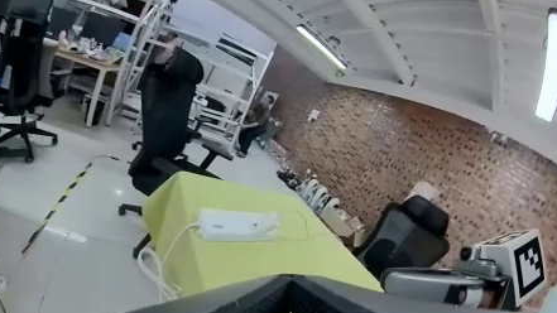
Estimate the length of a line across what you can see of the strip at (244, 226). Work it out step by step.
True size ~ 19.9 cm
Edges: (198, 224), (276, 229)
Apparent size = sqrt((276 - 198)**2 + (229 - 224)**2) = 78 px
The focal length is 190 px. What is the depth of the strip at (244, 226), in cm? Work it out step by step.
Depth = focal length * true size / apparent size = 190 * 19.9 / 78 = 48.5 cm
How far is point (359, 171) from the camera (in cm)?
307.7
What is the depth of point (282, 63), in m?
6.537
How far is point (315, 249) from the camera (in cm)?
63.0
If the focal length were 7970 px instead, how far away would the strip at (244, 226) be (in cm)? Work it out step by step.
Depth = focal length * true size / apparent size = 7970 * 19.9 / 78 = 2033.4 cm
